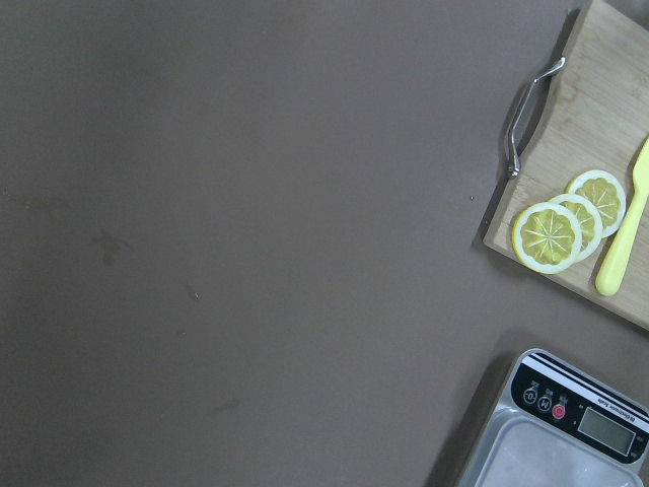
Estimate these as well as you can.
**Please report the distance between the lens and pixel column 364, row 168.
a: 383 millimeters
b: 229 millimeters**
a: 383 millimeters

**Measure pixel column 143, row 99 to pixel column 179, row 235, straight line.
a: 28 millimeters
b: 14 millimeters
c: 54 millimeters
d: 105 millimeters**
d: 105 millimeters

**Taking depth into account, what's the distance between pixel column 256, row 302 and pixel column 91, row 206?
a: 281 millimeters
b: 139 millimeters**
b: 139 millimeters

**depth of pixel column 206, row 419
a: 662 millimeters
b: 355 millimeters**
b: 355 millimeters

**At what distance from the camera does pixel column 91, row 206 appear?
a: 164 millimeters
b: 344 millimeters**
b: 344 millimeters

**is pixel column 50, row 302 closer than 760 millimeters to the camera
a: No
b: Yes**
b: Yes

